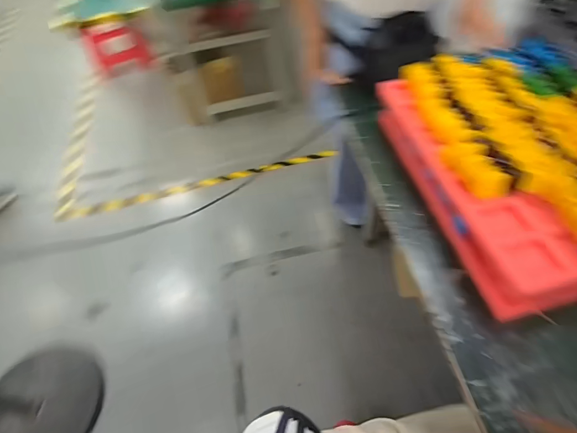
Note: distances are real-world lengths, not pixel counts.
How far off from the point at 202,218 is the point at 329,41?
0.997 m

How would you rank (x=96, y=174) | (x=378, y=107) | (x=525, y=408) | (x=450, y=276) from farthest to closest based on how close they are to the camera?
(x=96, y=174) → (x=378, y=107) → (x=450, y=276) → (x=525, y=408)

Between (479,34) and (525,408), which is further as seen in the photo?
(479,34)

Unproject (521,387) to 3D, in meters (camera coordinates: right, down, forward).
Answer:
(0.330, 0.242, 0.443)

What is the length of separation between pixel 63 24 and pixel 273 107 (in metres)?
0.980

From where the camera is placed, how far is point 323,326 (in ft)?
4.061

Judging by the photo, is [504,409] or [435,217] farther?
[435,217]

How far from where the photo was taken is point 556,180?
47.1 cm

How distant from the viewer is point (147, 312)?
1.509 metres

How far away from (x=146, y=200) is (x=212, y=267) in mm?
477

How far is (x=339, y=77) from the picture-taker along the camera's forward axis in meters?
0.873

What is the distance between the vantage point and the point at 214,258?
1578mm

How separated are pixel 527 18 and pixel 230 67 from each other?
1546mm

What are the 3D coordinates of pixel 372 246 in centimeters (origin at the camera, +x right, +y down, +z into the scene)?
(35.6, 12.5, 137.7)

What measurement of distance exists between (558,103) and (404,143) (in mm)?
260

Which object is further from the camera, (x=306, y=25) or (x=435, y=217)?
(x=306, y=25)

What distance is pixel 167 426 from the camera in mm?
1367

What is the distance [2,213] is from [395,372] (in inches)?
77.66

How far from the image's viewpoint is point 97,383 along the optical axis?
3.957 ft

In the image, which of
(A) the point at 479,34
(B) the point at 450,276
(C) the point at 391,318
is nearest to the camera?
(B) the point at 450,276

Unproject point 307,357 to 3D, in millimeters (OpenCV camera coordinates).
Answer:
(72, 518, 1220)

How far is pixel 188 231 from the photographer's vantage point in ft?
5.148

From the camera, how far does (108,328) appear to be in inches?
56.93
